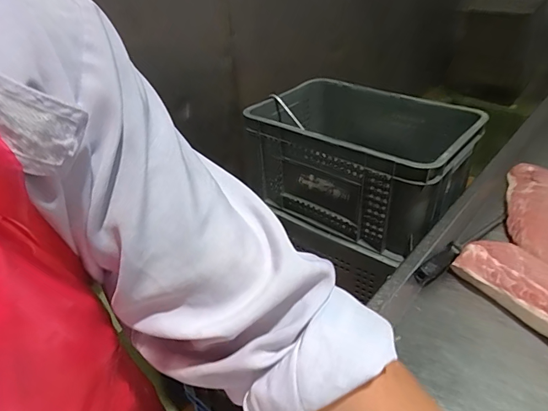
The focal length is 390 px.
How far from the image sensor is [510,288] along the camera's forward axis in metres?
0.66

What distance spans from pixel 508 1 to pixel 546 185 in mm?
1741

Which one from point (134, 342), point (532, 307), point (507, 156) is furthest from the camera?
point (507, 156)

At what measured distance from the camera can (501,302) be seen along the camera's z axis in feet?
2.22

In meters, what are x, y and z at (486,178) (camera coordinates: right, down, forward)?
(0.560, -0.072, 1.039)

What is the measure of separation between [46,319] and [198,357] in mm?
113

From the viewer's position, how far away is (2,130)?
6.93 inches

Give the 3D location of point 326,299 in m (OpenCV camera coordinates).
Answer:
(0.039, 0.070, 0.293)

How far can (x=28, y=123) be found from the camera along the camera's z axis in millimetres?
179

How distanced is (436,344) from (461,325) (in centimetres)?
6.6

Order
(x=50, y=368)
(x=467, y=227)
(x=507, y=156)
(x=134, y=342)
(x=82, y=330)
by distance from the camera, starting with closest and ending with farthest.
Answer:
(x=50, y=368), (x=82, y=330), (x=134, y=342), (x=467, y=227), (x=507, y=156)

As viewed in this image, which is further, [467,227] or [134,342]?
[467,227]

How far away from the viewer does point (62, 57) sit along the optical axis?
0.20 metres

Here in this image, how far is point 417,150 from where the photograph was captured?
3.682ft

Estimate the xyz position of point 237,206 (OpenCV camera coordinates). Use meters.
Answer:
(-0.028, 0.001, 0.309)

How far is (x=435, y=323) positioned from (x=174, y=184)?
22.34 inches

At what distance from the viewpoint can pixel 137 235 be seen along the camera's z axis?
9.13 inches

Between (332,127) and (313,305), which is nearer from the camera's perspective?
(313,305)

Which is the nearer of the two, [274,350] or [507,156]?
[274,350]

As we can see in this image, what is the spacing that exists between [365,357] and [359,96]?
3.277 ft

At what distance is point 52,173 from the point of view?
196mm

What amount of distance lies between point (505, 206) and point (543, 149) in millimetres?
498

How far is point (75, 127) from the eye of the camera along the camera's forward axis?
194 mm
